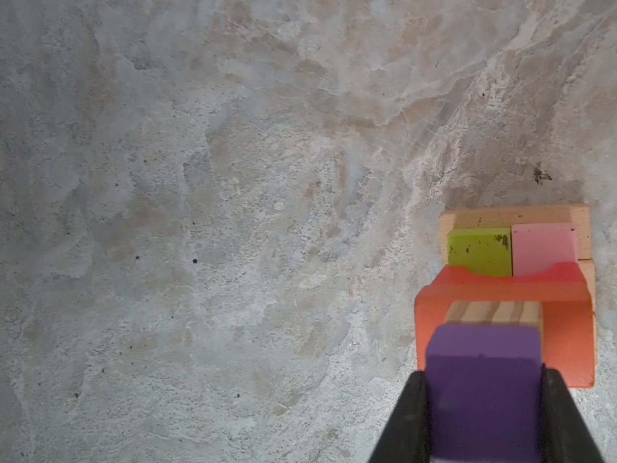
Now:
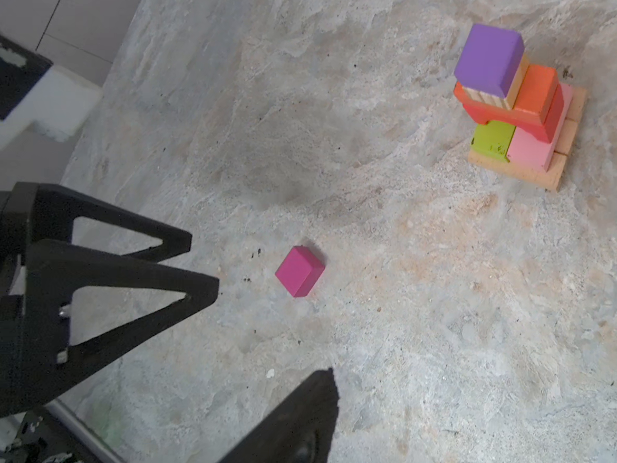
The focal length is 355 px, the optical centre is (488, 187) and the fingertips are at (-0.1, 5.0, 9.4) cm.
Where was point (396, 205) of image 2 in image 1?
[370, 444]
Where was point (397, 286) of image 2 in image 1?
out of view
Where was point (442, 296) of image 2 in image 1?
out of view
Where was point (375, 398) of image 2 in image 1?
out of view
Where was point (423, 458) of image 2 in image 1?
out of view
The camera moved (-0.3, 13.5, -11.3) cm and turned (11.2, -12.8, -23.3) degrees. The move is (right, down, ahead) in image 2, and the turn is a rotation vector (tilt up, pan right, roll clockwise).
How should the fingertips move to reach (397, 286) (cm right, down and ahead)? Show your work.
Same point in image 1: out of view, so can't triangulate
Depth ≈ 29.4 cm
Right of the camera ≈ -7.4 cm
Down from the camera ≈ 7.6 cm
From the fingertips = (right, down, depth) - fingertips = (-7.4, 7.6, 29.4) - (-0.1, 5.0, 9.4) = (-7.3, 2.6, 20.0) cm
Would the fingertips close on that exact spot? no
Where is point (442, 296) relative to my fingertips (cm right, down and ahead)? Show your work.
Same point in image 1: out of view, so can't triangulate
Depth ≈ 28.1 cm
Right of the camera ≈ -3.6 cm
Down from the camera ≈ 8.1 cm
From the fingertips = (right, down, depth) - fingertips = (-3.6, 8.1, 28.1) - (-0.1, 5.0, 9.4) = (-3.5, 3.1, 18.7) cm
Would the fingertips close on that exact spot? no
